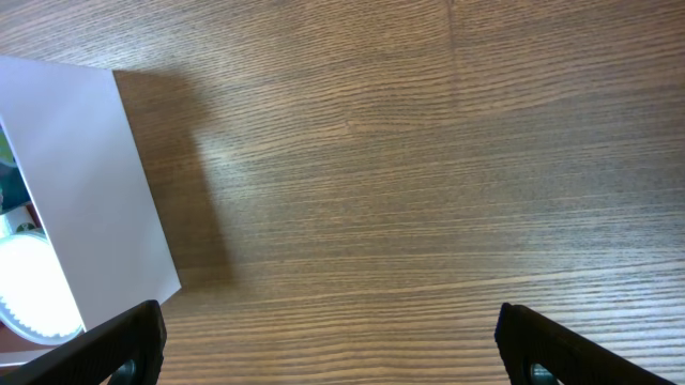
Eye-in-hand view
[INFO] finger alignment to the box @ [62, 116] (cm): left 18; up 2
[INFO] forward distance from the gripper tips along the tool axis to the box @ [62, 116] (cm): 15
